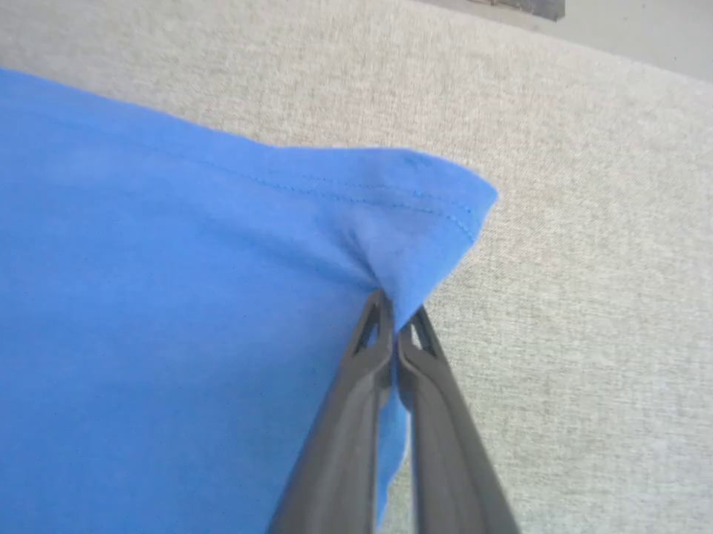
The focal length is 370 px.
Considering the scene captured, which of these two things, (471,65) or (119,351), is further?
(471,65)

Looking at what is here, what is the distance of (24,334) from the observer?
0.122 meters

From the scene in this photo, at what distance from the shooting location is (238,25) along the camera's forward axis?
6.08 inches

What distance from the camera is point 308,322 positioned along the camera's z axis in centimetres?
12.7

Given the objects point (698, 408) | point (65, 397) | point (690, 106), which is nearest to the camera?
point (65, 397)

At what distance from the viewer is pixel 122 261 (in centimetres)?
12.8

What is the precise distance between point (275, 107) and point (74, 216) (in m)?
0.081

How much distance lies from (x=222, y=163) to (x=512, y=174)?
115 millimetres

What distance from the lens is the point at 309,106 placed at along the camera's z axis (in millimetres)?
147

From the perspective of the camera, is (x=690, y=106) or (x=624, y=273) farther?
(x=690, y=106)

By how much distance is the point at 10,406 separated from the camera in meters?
0.117

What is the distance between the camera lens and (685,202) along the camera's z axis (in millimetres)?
157

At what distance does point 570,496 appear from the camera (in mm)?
129

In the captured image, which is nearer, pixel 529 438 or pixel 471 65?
pixel 529 438

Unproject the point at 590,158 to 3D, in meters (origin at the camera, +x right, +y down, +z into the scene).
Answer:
(0.104, -0.048, 0.156)

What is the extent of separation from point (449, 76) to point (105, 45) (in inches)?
5.53

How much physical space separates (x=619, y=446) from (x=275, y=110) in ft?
0.615

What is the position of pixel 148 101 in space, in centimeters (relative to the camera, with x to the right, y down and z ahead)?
(-7.9, -6.3, 14.2)

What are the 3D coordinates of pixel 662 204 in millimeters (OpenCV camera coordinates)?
(138, -28, 155)

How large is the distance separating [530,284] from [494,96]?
0.084 metres

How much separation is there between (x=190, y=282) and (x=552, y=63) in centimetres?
18.6

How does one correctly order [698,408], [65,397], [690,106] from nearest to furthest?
[65,397], [698,408], [690,106]

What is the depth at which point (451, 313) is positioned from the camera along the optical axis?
0.136 metres
